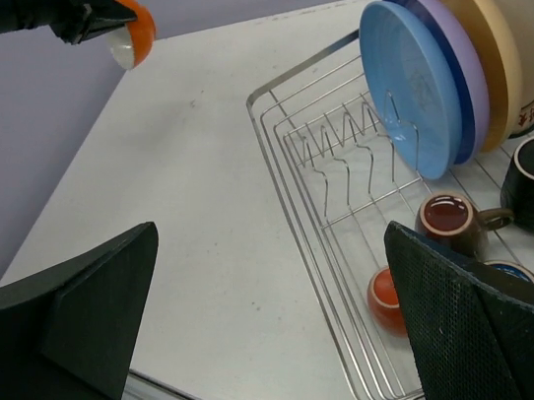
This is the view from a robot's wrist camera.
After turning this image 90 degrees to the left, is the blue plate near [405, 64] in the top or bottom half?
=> top
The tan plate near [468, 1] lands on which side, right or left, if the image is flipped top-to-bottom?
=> right
